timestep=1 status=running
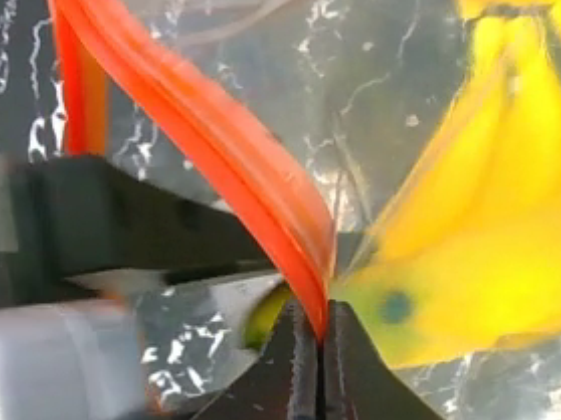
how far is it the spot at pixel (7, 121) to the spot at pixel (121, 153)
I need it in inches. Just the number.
3.6
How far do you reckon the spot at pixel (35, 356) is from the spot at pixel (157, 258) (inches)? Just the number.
3.1
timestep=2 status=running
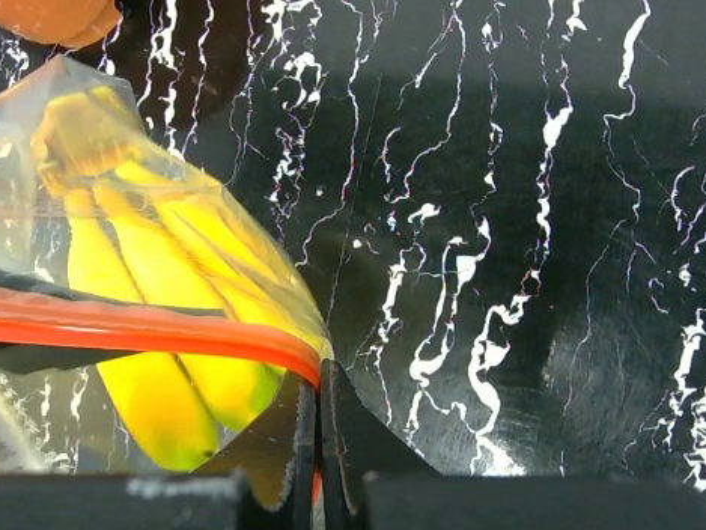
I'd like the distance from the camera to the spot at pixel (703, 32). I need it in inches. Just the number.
15.1
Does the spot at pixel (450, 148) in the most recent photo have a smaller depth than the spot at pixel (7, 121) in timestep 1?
Yes.
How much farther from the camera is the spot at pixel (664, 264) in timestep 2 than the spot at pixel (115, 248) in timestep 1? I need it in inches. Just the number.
9.0
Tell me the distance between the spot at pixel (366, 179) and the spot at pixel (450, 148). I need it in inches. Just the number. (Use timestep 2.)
2.5
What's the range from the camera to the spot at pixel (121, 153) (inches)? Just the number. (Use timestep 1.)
19.2
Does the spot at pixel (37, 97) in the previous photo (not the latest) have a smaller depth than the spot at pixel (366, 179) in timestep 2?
No.
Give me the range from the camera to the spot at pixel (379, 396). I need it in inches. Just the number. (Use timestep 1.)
3.8
